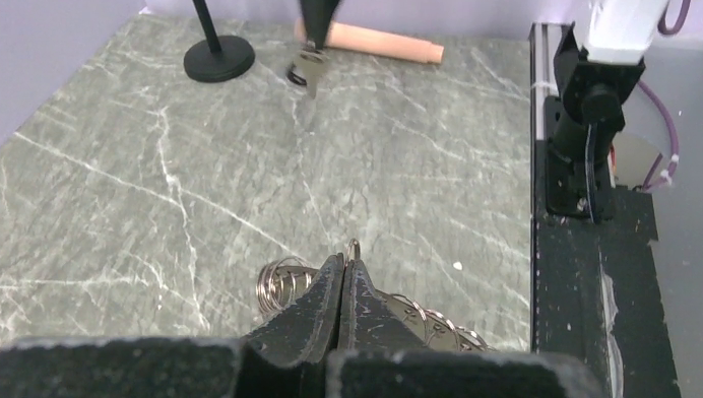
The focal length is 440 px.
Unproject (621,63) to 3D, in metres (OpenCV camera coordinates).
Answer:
(0.247, -0.124, 0.395)

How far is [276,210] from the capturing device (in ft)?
1.676

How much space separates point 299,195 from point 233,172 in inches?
3.81

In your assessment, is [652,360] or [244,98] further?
[244,98]

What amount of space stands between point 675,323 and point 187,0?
0.875 metres

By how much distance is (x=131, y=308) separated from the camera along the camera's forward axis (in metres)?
0.446

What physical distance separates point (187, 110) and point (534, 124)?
1.576 ft

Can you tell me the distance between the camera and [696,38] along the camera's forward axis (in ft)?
2.148

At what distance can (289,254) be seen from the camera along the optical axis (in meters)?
0.472

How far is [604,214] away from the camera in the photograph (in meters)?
0.456

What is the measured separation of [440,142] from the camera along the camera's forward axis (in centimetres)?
55.9

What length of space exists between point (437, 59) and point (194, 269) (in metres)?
0.446

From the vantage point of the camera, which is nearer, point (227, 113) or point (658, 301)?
point (658, 301)

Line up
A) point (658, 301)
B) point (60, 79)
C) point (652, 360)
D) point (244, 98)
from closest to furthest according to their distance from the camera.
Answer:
point (652, 360) < point (658, 301) < point (244, 98) < point (60, 79)

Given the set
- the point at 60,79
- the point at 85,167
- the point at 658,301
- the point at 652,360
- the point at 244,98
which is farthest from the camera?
the point at 60,79

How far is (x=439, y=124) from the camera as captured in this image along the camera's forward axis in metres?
0.581

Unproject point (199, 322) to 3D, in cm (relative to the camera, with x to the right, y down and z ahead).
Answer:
(-14.9, 12.1, 43.0)

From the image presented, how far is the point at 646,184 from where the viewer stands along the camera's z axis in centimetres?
48.9

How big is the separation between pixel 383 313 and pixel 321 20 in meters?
0.242

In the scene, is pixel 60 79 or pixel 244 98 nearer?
pixel 244 98

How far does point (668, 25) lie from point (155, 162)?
0.768 m

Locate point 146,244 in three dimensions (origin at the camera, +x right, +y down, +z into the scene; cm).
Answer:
(-22.9, 5.1, 49.5)

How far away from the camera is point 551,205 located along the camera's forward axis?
0.472m
